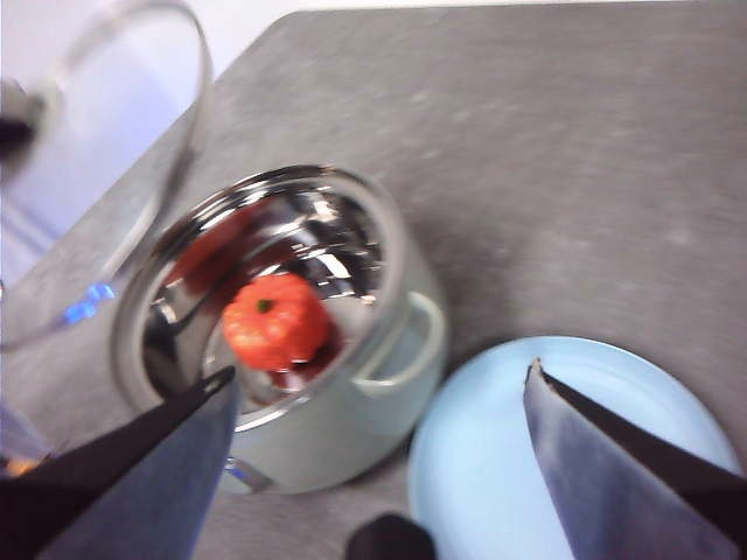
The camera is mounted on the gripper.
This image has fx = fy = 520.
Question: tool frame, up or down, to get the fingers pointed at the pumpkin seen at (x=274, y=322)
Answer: Down.

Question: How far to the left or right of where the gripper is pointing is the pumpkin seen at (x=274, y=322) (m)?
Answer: Left: 0.079 m.

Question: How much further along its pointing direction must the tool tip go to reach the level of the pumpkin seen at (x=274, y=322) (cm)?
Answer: 23.4 cm.

